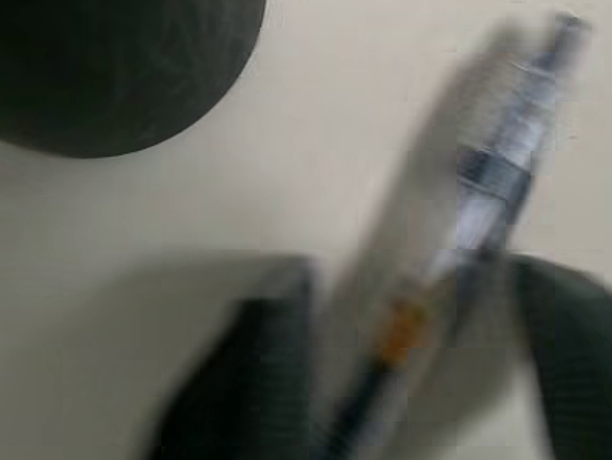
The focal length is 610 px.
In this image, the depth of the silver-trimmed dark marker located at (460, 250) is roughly 9.9 cm.
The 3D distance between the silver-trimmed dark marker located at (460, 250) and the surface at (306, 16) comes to 5.2 cm.
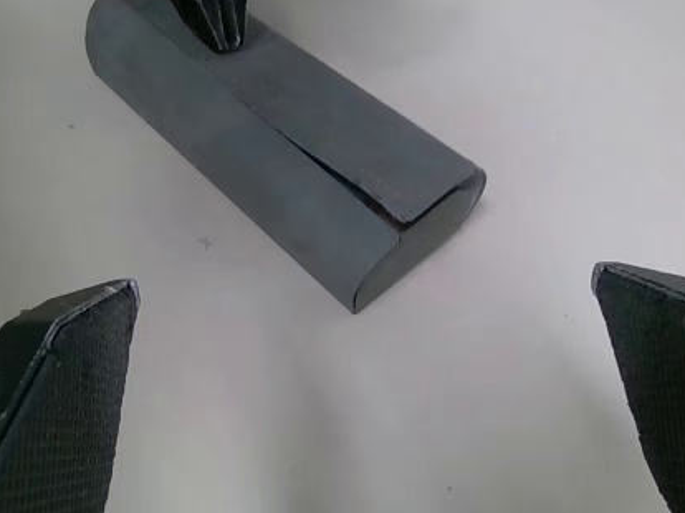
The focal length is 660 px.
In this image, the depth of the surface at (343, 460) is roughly 18.2 cm.
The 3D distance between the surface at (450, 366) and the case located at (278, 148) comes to 9.0 cm.
